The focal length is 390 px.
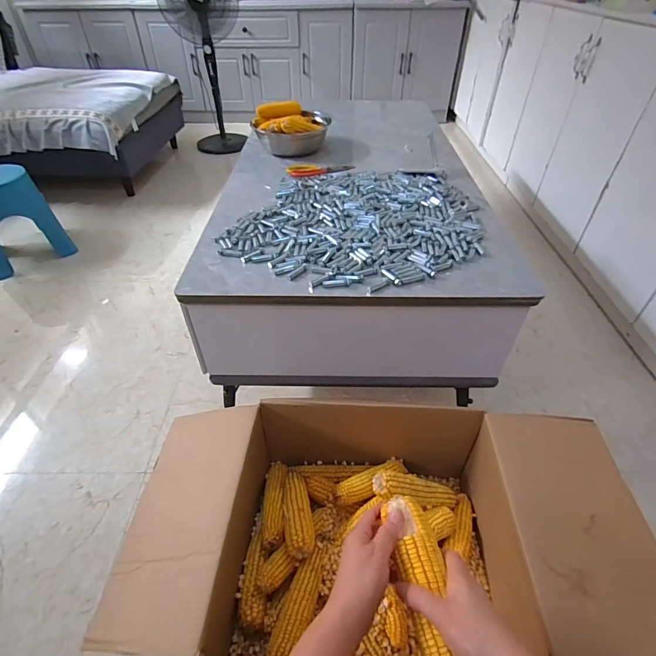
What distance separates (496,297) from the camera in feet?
2.400

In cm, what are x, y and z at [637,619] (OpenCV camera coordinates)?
(40.7, 38.4, 51.8)

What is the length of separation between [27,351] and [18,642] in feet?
2.821

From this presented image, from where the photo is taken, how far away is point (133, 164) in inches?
82.15

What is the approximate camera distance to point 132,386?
3.914 ft

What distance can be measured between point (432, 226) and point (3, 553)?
1.188 meters

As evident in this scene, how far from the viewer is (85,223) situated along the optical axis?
6.650 ft

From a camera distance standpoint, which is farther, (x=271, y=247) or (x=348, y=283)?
(x=271, y=247)

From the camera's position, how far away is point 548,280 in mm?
1567

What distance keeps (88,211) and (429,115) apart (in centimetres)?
176.6

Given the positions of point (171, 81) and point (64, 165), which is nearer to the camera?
point (64, 165)

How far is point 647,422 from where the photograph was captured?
110.1cm

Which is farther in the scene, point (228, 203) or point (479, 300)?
point (228, 203)

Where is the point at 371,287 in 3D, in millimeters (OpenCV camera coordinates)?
(83, -77, 748)

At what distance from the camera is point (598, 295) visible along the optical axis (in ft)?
4.793

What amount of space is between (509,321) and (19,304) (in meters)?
1.716

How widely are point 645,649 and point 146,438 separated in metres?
1.051

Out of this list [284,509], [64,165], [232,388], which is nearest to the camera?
[284,509]

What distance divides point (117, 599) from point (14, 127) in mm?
2106

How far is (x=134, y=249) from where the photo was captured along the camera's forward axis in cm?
174.0

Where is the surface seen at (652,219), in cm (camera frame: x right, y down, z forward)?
(97.4, -32.6, 118.1)

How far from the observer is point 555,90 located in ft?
5.391

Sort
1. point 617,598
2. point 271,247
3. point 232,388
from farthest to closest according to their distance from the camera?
point 232,388
point 271,247
point 617,598
